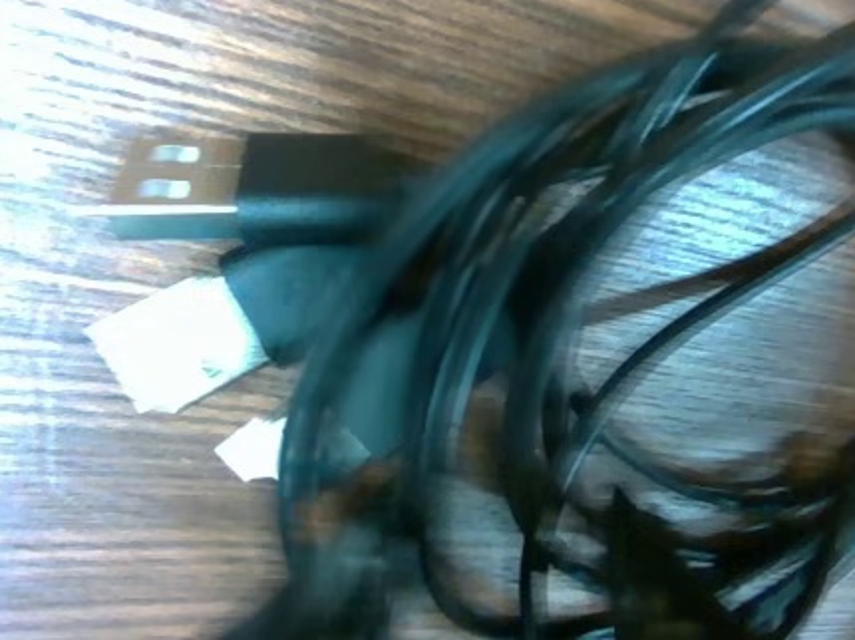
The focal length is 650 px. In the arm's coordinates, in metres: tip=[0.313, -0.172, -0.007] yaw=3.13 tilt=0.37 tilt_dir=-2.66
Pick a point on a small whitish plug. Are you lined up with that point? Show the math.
Small whitish plug: pixel (179, 344)
Spot straight below the gripper: (491, 488)
Gap right in the picture ≈ -0.041 m
Gap up in the picture ≈ 0.029 m
Picture right, in the arm's axes = (cos(yaw), sin(yaw)) = (cos(3.13), sin(3.13)) = (-1.000, 0.012)
Picture up, in the arm's axes = (-sin(yaw), cos(yaw)) = (-0.012, -1.000)
Move = gap right × picture right + gap up × picture up = -0.041 × (-1.000, 0.012) + 0.029 × (-0.012, -1.000) = (0.041, -0.029) m
New position = tip + move = (0.313, -0.172) + (0.041, -0.029) = (0.354, -0.201) m
Length of the move = √(0.041² + (-0.029)²) = 0.050 m
Lined up (within 0.02 m)? 0.050 ≥ 0.02, so no
